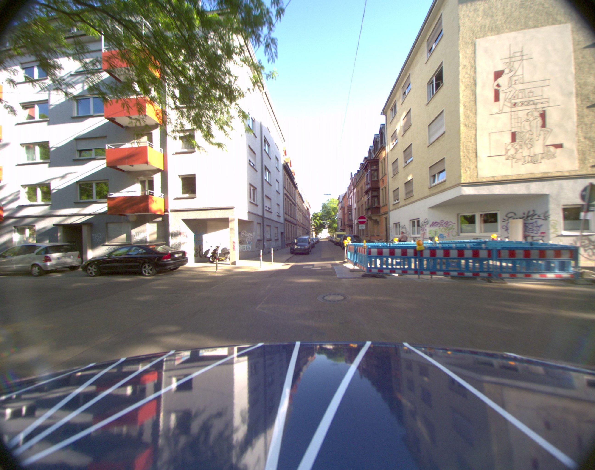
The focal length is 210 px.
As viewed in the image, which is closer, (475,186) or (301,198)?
(475,186)

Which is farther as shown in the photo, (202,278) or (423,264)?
(202,278)

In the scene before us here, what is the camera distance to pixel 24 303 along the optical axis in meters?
6.48

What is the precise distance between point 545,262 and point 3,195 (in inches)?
1131

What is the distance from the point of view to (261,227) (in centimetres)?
1751

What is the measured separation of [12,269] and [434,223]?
75.6 feet

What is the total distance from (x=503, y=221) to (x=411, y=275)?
20.4ft

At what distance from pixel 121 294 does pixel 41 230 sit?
13.0 m

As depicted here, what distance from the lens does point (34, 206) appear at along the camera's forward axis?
14.0 m

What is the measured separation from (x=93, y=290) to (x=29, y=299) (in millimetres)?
1550

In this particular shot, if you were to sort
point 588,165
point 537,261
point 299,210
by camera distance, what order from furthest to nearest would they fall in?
point 299,210 → point 588,165 → point 537,261

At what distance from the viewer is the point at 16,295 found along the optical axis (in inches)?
296

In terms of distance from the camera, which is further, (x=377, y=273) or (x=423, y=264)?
(x=377, y=273)

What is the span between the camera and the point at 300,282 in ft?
27.4

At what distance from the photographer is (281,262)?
14126mm

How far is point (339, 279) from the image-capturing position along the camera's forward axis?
846 cm

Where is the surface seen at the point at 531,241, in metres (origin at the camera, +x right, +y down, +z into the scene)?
(11.20, 0.20, 10.07)

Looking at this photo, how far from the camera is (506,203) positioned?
10.5m

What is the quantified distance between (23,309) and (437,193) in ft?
59.7

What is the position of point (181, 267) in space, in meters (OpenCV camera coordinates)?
(-5.66, 1.45, 10.08)

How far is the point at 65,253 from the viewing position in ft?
35.6

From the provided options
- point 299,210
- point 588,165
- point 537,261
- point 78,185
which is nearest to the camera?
point 537,261

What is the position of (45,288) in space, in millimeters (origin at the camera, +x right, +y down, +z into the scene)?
(-10195, 2043, 8426)
